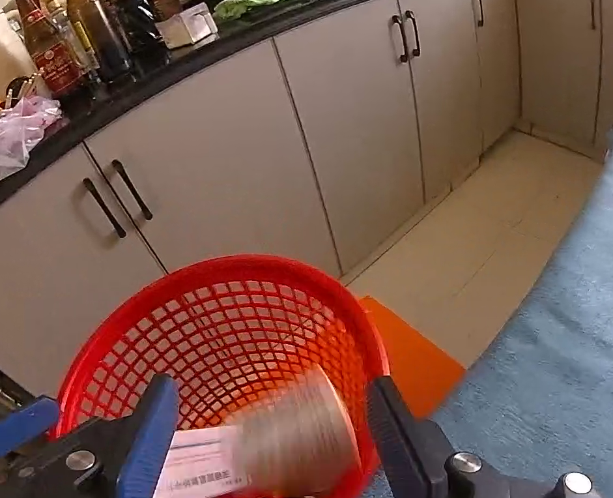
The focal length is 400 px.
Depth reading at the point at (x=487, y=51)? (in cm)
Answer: 114.6 centimetres.
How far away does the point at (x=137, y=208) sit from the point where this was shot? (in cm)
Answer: 64.2 centimetres.
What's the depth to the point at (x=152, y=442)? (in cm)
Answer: 8.3 centimetres.
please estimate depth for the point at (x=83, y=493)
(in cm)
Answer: 6.0 centimetres.
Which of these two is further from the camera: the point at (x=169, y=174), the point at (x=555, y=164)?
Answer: The point at (x=555, y=164).
